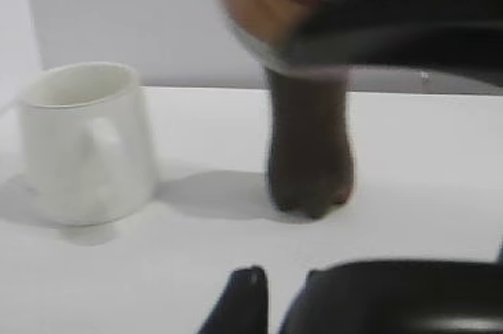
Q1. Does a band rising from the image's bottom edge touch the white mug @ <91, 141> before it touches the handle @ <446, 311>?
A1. no

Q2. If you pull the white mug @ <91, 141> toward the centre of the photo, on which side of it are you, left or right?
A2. right

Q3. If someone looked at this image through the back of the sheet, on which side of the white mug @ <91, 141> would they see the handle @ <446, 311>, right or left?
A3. left

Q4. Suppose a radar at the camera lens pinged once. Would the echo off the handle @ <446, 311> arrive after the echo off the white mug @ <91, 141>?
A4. no

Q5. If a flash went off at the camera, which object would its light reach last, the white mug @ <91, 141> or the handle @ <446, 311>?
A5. the white mug

